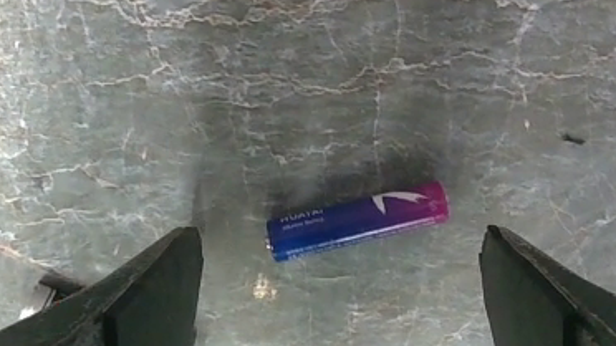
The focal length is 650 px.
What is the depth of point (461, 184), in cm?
16.2
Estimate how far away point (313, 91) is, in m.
0.147
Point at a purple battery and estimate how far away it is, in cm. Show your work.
Location: (393, 211)
Endpoints: (269, 242), (446, 199)
Apparent size = √((446 − 269)² + (242 − 199)²) = 182 px
Actual size ≈ 4.4 cm
Distance from the camera = focal length × actual size / apparent size = 650 × 4.4 / 182 = 15.7 cm
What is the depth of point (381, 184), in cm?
15.8
